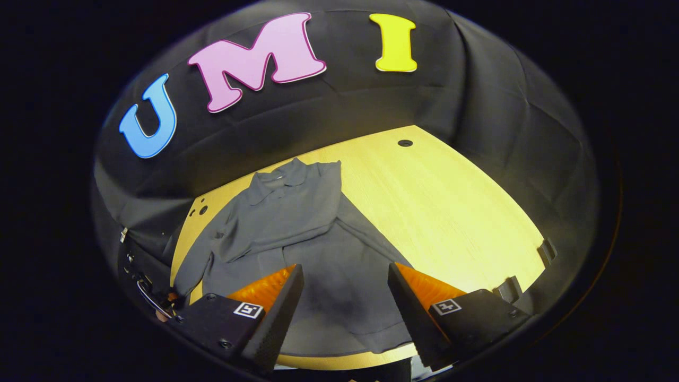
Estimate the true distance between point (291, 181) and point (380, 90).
45.3 centimetres
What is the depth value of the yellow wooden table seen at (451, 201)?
33.0 centimetres
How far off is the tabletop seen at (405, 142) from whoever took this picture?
55.0 centimetres
